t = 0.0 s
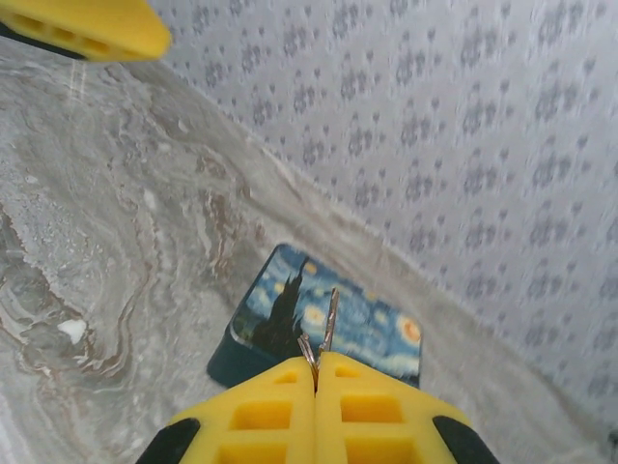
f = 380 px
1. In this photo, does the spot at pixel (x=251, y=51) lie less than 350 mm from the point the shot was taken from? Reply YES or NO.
NO.
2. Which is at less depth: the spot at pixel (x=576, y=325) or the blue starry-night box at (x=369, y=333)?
blue starry-night box at (x=369, y=333)
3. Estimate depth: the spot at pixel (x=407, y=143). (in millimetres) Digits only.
562
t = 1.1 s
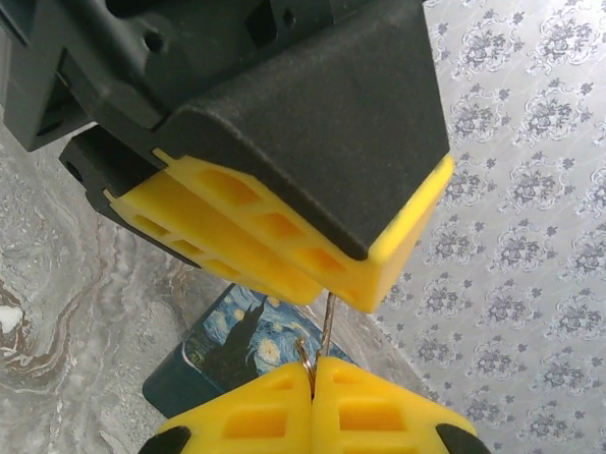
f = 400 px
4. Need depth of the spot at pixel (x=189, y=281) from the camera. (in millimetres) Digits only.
427
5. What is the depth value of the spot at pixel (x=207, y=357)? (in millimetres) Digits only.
294
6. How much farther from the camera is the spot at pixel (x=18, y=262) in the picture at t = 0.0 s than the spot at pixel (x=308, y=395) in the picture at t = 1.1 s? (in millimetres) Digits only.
246
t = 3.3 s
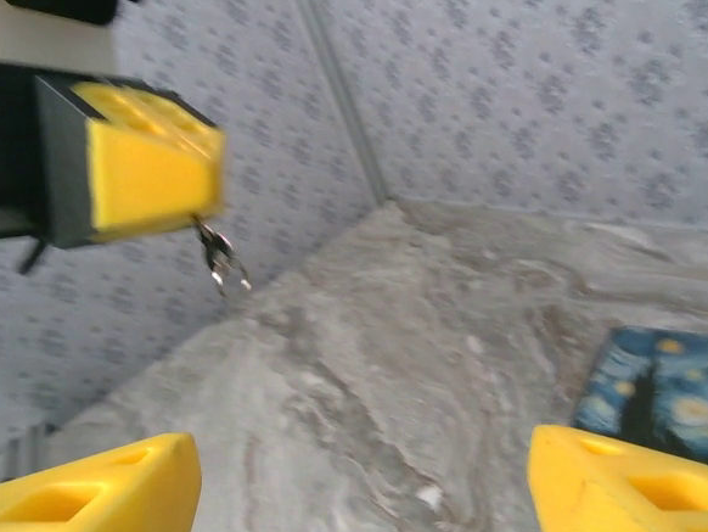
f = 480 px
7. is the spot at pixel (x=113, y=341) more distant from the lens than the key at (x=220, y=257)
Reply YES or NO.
YES.
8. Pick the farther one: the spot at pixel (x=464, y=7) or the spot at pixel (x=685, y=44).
spot at pixel (x=464, y=7)
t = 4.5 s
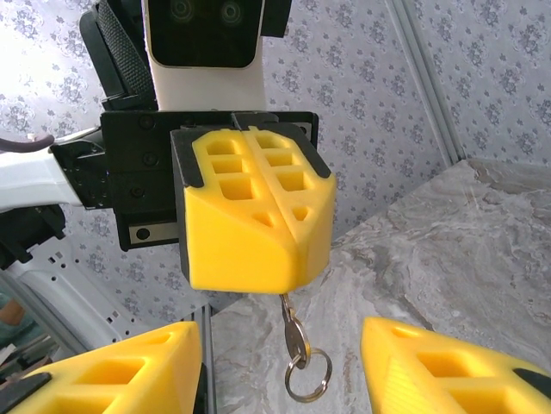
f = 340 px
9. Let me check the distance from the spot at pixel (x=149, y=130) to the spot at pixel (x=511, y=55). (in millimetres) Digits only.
696
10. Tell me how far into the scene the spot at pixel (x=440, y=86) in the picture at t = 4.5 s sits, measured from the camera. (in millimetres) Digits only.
792
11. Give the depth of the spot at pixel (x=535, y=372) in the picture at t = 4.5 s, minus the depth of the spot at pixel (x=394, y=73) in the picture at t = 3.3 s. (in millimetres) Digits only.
-736
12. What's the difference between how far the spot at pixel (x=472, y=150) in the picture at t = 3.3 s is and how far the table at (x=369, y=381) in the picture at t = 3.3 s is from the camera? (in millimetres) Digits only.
232
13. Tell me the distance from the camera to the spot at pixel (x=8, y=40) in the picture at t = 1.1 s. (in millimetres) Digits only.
65
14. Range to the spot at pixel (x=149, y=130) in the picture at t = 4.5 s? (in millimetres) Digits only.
137
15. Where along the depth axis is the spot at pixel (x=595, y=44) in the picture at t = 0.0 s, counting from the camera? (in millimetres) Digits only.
424
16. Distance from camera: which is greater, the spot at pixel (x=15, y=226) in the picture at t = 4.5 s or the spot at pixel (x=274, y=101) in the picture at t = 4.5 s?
spot at pixel (x=274, y=101) in the picture at t = 4.5 s
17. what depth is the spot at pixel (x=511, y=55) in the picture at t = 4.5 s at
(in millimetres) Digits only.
591
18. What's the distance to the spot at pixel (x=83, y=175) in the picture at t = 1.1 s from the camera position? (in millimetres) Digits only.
99
